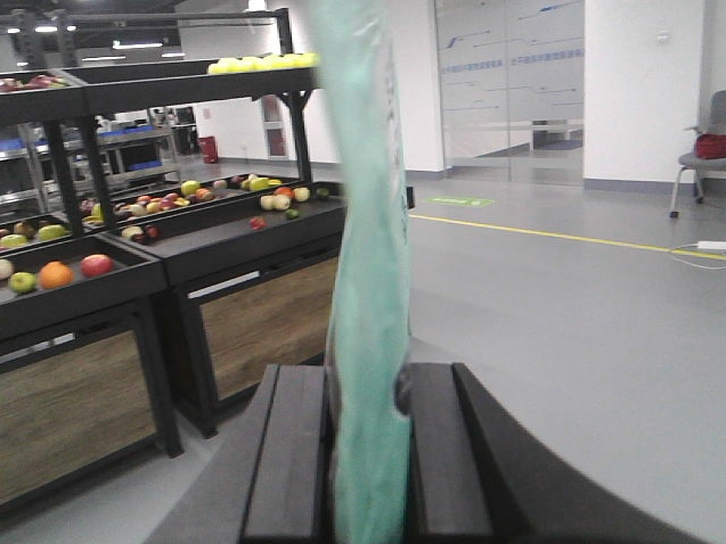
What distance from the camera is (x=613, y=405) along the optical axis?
1.952 meters

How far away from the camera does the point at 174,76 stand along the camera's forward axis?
2.130 meters

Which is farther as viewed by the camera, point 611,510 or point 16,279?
point 16,279

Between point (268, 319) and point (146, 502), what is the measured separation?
72.4cm

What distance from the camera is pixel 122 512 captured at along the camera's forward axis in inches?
69.78

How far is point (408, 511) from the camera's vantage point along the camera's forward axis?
82mm

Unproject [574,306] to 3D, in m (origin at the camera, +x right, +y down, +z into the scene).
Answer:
(1.038, 0.169, 2.772)

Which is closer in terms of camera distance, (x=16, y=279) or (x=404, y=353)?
(x=404, y=353)

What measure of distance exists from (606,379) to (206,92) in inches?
71.63

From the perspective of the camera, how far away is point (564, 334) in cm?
251.0

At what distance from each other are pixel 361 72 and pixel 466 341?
8.326 ft

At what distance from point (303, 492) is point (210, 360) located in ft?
6.760

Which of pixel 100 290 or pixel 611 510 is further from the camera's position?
pixel 100 290

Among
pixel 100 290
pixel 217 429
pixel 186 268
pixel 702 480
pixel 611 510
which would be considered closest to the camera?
pixel 611 510

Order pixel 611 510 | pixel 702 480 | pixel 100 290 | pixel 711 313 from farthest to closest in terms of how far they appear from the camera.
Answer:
pixel 711 313, pixel 100 290, pixel 702 480, pixel 611 510

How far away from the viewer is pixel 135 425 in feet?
6.286

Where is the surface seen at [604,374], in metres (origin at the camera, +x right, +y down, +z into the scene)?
(0.911, 0.388, 2.147)

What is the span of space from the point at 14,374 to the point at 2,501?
39.6cm

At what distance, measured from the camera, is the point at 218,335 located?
6.695ft

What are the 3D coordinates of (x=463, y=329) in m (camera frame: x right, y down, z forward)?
(0.476, 0.272, 2.675)

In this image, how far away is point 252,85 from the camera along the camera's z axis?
218.0cm

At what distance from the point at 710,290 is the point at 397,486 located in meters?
3.163

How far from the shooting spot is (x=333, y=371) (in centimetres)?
8.8
